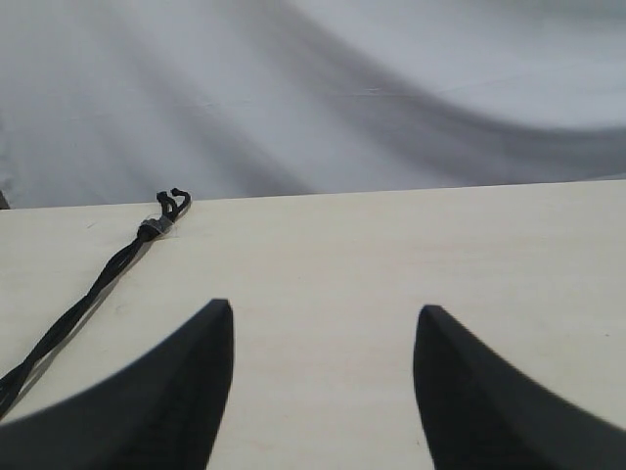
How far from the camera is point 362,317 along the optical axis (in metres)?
0.449

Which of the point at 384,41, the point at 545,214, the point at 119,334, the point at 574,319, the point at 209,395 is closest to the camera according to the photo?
the point at 209,395

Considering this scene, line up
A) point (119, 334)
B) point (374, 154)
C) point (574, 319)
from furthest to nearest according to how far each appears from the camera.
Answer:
1. point (374, 154)
2. point (119, 334)
3. point (574, 319)

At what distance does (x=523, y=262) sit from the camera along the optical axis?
19.80 inches

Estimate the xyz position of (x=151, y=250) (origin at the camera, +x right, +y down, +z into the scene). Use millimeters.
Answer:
(-206, 44, 619)

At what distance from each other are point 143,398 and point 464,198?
629mm

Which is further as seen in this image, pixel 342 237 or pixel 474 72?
pixel 474 72

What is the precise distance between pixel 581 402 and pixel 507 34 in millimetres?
680

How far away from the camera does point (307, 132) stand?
97.2 cm

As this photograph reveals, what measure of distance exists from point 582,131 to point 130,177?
913 millimetres

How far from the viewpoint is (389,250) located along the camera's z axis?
55.5cm

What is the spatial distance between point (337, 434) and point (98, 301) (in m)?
0.316

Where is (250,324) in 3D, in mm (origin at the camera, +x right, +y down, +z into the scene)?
(-58, 103, 458)

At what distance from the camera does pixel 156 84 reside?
0.941 metres

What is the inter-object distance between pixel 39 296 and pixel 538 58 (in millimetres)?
846

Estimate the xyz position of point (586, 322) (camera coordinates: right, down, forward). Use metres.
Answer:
(0.233, 0.091, 0.413)

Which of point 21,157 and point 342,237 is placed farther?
point 21,157

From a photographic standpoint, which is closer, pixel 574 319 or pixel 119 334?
pixel 574 319

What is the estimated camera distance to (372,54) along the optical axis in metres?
0.877

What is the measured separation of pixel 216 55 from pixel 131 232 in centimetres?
40.3

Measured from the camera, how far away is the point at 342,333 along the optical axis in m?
0.433

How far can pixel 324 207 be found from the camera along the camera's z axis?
0.677m

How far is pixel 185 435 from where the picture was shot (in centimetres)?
8.6
